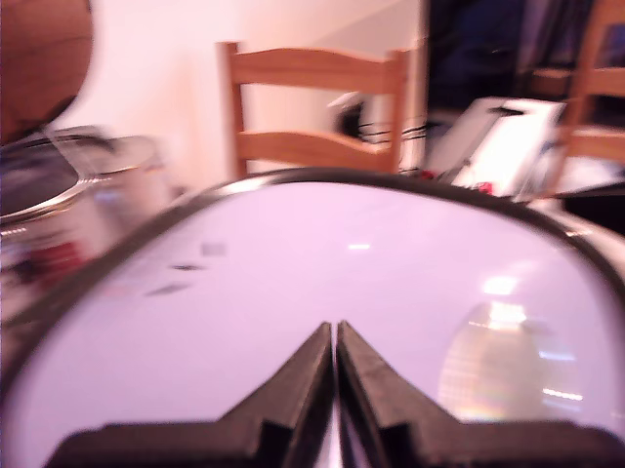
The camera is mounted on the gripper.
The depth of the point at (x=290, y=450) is 7.3 cm.
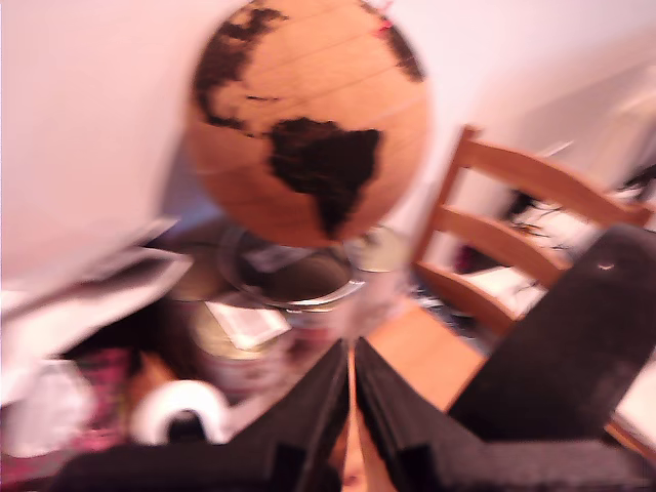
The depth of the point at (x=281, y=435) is 8.2 cm.
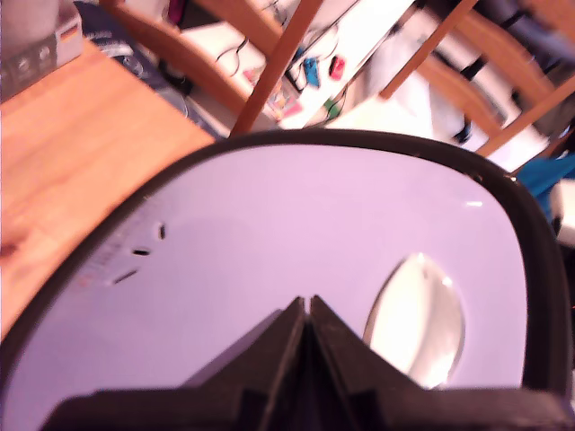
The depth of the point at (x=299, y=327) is 10.9 cm.
